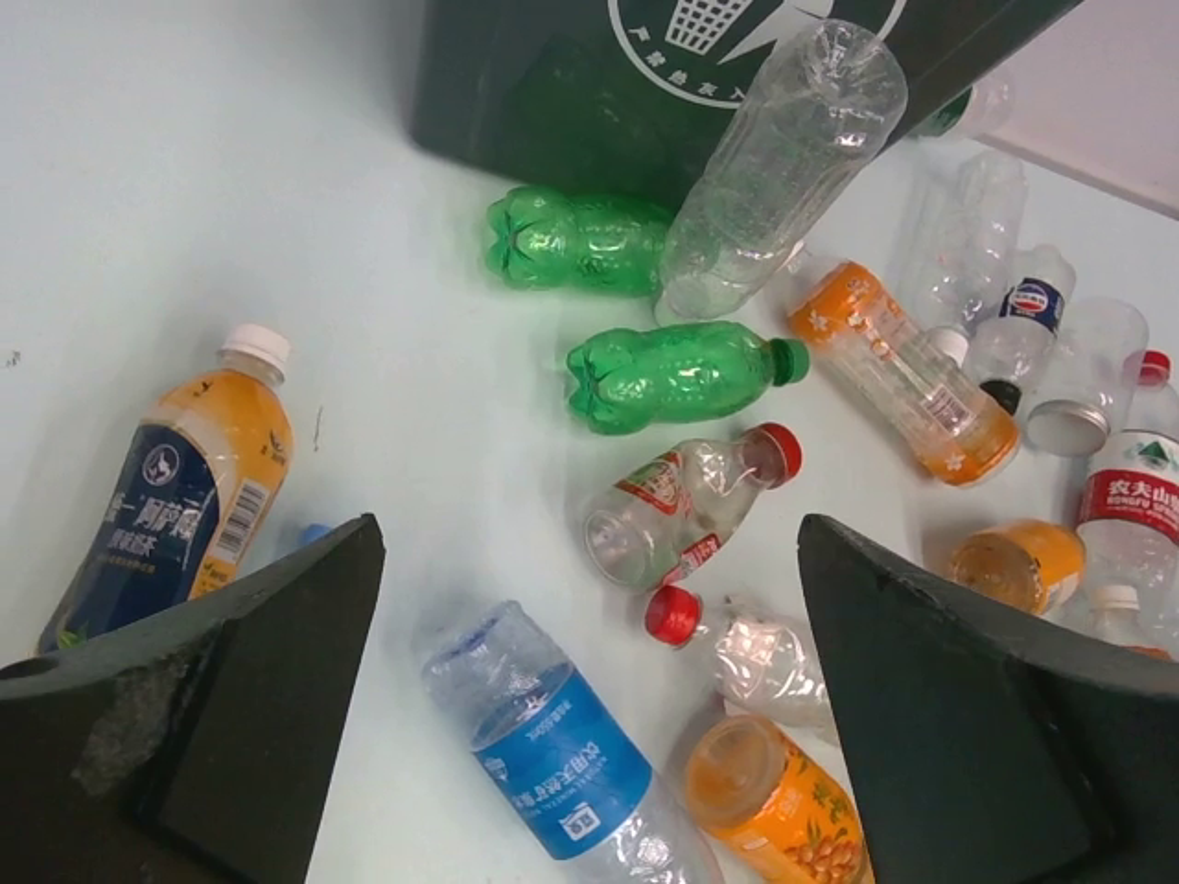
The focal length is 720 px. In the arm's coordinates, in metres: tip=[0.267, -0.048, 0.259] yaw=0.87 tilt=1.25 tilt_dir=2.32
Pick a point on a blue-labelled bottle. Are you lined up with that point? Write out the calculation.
Blue-labelled bottle: at (553, 746)
Spot straight below the gripper: (419, 635)
Offset right in the picture ≈ 0.054 m
Offset up in the picture ≈ -0.051 m
Picture right, in the arm's axes = (cos(yaw), sin(yaw)) = (cos(0.87), sin(0.87)) = (0.645, 0.764)
Picture up, in the arm's axes = (-sin(yaw), cos(yaw)) = (-0.764, 0.645)
Move = offset right × picture right + offset up × picture up = 0.054 × (0.645, 0.764) + (-0.051) × (-0.764, 0.645) = (0.074, 0.008) m
Goal = tip + move = (0.267, -0.048) + (0.074, 0.008) = (0.341, -0.040) m
Distance to move = √(0.074² + 0.008²) = 0.074 m
Lined up (within 0.02 m)? 0.074 ≥ 0.02, so no
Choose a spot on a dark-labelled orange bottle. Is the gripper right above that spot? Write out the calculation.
Dark-labelled orange bottle: at (175, 488)
Spot straight below the gripper: (419, 635)
Offset right in the picture ≈ -0.111 m
Offset up in the picture ≈ 0.049 m
Picture right, in the arm's axes = (cos(yaw), sin(yaw)) = (cos(0.87), sin(0.87)) = (0.645, 0.764)
Picture up, in the arm's axes = (-sin(yaw), cos(yaw)) = (-0.764, 0.645)
Move = offset right × picture right + offset up × picture up = -0.111 × (0.645, 0.764) + 0.049 × (-0.764, 0.645) = (-0.109, -0.053) m
Goal = tip + move = (0.267, -0.048) + (-0.109, -0.053) = (0.158, -0.101) m
Distance to move = √((-0.109)² + (-0.053)²) = 0.121 m
Lined up (within 0.02 m)? 0.121 ≥ 0.02, so no
